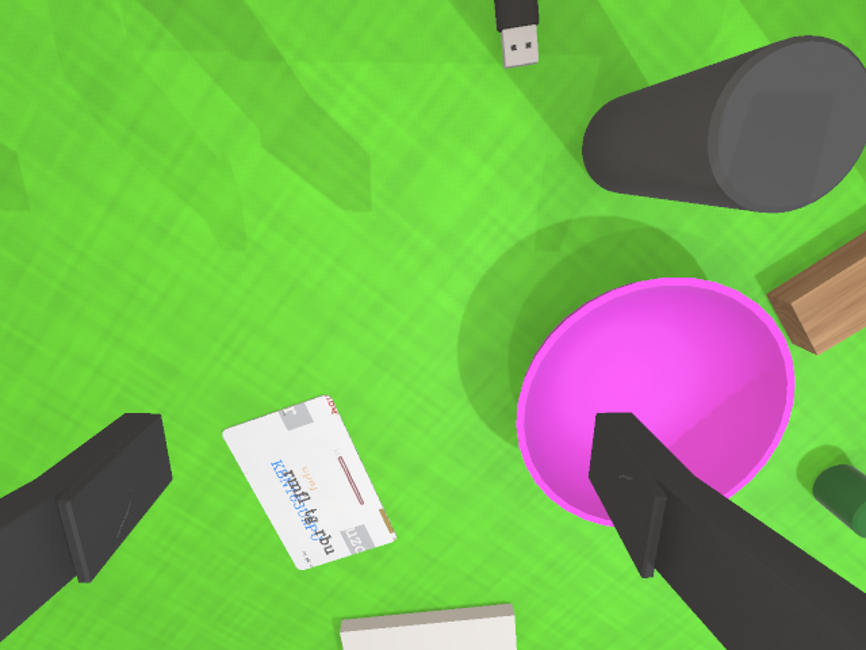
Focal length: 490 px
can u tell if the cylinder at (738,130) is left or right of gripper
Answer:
right
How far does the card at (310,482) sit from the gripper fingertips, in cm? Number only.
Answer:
13.1
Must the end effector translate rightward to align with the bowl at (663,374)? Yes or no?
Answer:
Yes
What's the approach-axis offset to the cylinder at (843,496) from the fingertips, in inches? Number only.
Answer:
3.2
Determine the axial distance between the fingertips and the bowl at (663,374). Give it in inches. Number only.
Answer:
3.7
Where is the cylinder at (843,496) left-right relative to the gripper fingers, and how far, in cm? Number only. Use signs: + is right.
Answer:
20.3
